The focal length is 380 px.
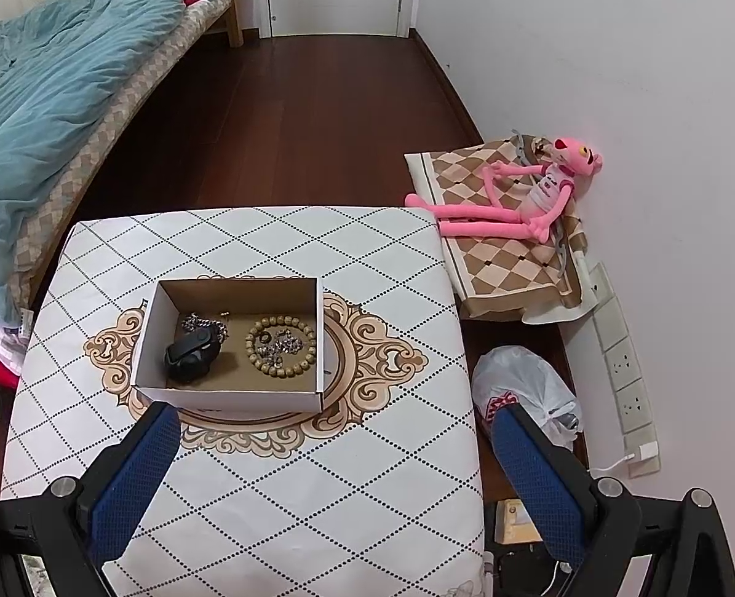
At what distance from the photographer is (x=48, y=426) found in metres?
0.317

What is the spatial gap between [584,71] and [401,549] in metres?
0.940

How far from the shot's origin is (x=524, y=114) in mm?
953

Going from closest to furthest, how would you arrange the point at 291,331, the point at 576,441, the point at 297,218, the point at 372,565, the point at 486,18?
the point at 372,565
the point at 291,331
the point at 297,218
the point at 576,441
the point at 486,18

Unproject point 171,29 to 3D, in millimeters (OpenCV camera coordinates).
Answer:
(-624, -901, 896)

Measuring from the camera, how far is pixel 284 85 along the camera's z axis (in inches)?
61.59

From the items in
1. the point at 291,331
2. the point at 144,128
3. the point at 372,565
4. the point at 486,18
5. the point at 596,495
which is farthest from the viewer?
the point at 144,128

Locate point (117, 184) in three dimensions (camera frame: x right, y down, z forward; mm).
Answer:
(-924, -434, 1150)

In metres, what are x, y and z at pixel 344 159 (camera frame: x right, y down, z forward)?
(-0.077, -0.493, 1.286)

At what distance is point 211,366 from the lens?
0.388 meters

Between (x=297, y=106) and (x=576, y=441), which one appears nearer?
(x=576, y=441)

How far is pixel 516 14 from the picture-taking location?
0.846 m

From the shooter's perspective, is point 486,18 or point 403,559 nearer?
point 403,559

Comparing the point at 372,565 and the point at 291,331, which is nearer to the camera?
the point at 372,565

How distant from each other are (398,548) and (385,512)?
4.0 cm

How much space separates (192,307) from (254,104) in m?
1.392

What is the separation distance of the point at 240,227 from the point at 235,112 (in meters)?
1.215

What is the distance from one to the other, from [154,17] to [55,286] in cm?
97.1

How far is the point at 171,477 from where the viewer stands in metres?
0.319

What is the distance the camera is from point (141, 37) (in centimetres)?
73.0

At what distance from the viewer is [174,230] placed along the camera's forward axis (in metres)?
0.485

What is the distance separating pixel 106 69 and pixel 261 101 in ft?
3.061

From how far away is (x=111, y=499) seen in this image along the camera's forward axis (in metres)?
0.062
